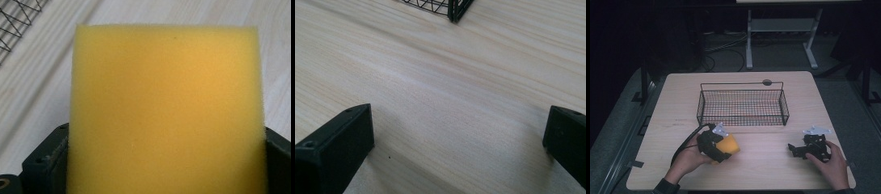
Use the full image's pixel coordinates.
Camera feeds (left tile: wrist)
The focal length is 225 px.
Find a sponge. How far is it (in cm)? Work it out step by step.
Pixel: (164, 130)
Endpoints: (69, 134), (264, 134)
Apparent span = 264 - 69 = 195 px
Physical span ≈ 6.7 cm
Distance from the camera = focal length * physical span / apparent span = 225 * 6.7 / 195 = 7.7 cm
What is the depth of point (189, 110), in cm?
7.3
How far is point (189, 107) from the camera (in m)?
0.073
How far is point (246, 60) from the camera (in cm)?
7.8
